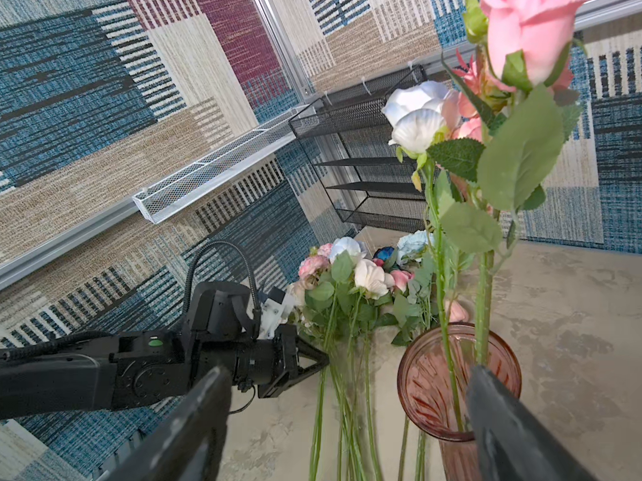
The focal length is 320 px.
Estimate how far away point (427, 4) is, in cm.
57.3
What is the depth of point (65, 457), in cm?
61.7
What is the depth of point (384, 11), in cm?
63.2
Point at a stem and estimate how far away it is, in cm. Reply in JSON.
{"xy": [378, 472], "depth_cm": 43.0}
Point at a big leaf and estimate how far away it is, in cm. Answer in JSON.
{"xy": [518, 160], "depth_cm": 20.4}
